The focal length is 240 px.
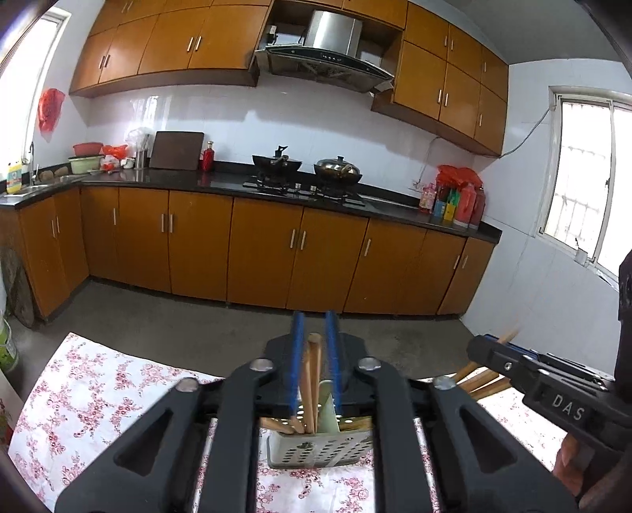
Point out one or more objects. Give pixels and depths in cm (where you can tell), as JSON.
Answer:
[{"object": "grey concrete floor", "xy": [237, 327], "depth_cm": 134.3}, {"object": "perforated metal utensil holder", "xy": [319, 446], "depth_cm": 19.4}, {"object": "floral tablecloth", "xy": [99, 394]}, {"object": "window", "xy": [585, 176]}]

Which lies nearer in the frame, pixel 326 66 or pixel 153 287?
pixel 326 66

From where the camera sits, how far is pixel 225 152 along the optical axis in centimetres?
158.6

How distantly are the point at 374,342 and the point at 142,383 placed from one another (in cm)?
139.5

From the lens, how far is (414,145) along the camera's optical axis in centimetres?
174.7

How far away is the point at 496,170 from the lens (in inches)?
61.50

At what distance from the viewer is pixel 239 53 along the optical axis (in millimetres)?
1019

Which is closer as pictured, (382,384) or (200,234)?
(382,384)

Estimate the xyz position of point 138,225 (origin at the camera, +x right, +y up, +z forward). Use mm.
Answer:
(-1043, 181, 1154)

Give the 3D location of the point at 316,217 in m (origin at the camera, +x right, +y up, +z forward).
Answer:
(0.004, 0.210, 1.305)

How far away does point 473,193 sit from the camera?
61.62 inches

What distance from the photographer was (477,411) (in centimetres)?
4.8

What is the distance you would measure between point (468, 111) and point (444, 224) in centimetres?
93.1

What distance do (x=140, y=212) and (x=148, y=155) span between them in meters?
0.677

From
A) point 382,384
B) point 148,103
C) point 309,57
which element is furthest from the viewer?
point 148,103

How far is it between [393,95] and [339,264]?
1158 mm

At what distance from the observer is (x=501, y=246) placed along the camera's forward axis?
1520 millimetres

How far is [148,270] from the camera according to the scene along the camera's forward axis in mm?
1278
